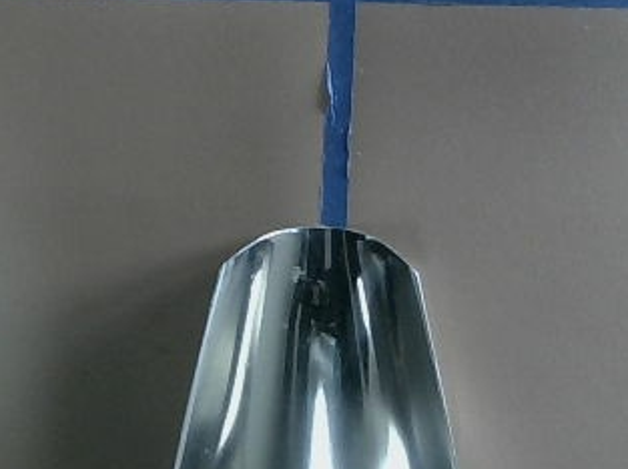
depth from camera for the spot at <392, 227>
Use cm. Reply in plain English.
The distance between the camera and the spot at <392, 227> comes out to 34.7 cm.

Tell me the distance from the camera to the spot at <594, 459>. Use cm. Reply in plain English.
The depth at the spot at <594, 459> is 34.7 cm.

Are the camera and the spot at <165, 255> less than 46 cm apart? True or false?
True

Say how far the spot at <165, 255> is from the spot at <392, 227>. Use cm. Reply in plain English.
The Euclidean distance from the spot at <165, 255> to the spot at <392, 227> measures 8.6 cm.

